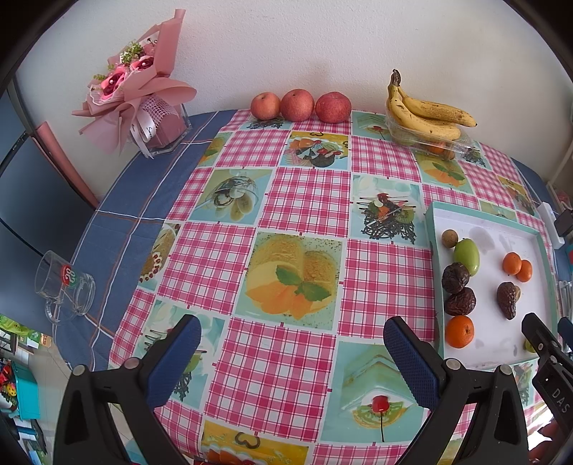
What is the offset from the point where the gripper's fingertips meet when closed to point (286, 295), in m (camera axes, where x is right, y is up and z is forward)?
(-0.004, -0.016, 0.118)

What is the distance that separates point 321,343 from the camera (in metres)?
0.219

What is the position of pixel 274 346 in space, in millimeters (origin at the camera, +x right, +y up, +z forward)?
(-17, -102, 222)

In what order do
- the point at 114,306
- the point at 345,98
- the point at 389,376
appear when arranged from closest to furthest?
1. the point at 389,376
2. the point at 114,306
3. the point at 345,98

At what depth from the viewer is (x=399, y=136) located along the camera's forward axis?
327 millimetres

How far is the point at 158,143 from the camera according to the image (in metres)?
0.405

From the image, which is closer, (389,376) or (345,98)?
(389,376)

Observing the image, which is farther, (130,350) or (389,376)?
(130,350)

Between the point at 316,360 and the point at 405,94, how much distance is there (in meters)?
0.463

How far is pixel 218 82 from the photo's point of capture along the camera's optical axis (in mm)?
425

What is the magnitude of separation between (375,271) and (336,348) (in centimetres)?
10.2

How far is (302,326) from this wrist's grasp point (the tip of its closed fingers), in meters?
0.111

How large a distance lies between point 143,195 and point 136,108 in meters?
0.183

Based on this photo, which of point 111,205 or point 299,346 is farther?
point 111,205

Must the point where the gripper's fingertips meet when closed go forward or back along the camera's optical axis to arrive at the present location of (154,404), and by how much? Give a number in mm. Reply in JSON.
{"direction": "back", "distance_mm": 77}

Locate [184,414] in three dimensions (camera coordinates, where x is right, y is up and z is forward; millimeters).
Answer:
(-123, -189, 182)

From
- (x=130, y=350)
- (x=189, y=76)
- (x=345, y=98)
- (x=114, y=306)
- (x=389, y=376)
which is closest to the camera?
(x=389, y=376)

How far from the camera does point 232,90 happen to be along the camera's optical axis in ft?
1.459

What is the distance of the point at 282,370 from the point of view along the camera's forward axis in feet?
0.680

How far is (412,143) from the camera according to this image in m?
0.336

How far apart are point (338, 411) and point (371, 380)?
47 mm

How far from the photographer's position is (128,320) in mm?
244

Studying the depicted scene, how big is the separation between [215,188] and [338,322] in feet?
0.922

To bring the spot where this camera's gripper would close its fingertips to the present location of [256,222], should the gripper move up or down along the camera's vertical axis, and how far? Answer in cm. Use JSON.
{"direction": "up", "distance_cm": 7.5}

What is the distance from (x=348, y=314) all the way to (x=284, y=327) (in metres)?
0.073

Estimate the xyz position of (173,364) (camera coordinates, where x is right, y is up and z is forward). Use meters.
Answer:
(-0.048, -0.046, 0.073)

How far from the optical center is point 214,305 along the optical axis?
0.249 m
